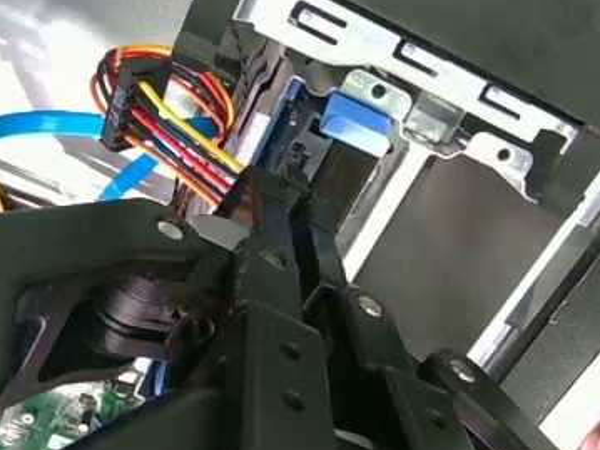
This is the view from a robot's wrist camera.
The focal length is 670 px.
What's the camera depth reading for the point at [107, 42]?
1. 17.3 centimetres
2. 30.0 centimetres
2.
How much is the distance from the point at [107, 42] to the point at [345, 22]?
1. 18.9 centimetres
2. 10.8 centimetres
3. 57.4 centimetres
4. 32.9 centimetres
1.
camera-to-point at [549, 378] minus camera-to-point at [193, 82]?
-3.3 centimetres
